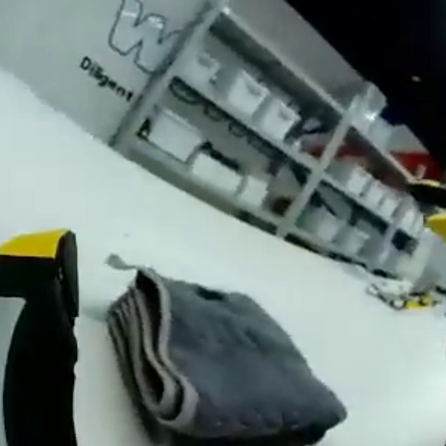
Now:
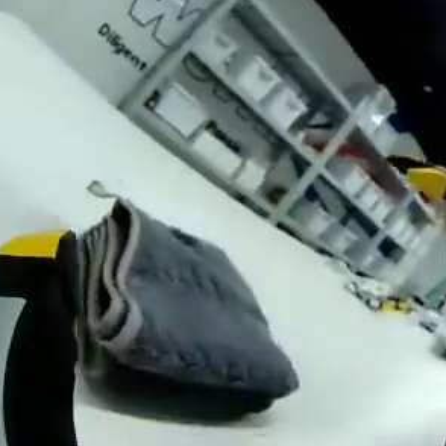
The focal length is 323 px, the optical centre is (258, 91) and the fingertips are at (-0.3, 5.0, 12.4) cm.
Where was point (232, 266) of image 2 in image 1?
[263, 311]
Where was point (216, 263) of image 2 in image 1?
[248, 314]
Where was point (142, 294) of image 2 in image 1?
[189, 368]
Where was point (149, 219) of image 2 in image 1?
[173, 283]
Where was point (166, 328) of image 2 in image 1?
[220, 397]
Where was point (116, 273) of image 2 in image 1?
[157, 350]
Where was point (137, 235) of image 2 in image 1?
[168, 306]
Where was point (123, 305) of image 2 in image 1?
[176, 385]
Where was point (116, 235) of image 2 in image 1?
[146, 307]
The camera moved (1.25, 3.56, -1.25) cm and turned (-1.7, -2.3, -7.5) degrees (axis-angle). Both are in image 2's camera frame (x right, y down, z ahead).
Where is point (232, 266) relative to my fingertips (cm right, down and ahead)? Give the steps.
In image 1: (263, 311)
Lens distortion: too large to triangulate
Depth by eye ≈ 28.4 cm
Right of the camera ≈ -2.6 cm
Down from the camera ≈ 17.2 cm
Offset = (right, down, depth) − fingertips = (-2.6, 17.2, 28.4) − (-0.3, 5.0, 12.4) = (-2.3, 12.2, 16.0) cm
Between the fingers? no
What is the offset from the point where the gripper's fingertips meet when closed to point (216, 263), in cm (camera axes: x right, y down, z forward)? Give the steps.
In image 1: (248, 314)
Lens distortion: too large to triangulate
Depth by eye ≈ 26.5 cm
Right of the camera ≈ -3.9 cm
Down from the camera ≈ 15.7 cm
Offset = (right, down, depth) − fingertips = (-3.9, 15.7, 26.5) − (-0.3, 5.0, 12.4) = (-3.6, 10.7, 14.1) cm
Between the fingers? no
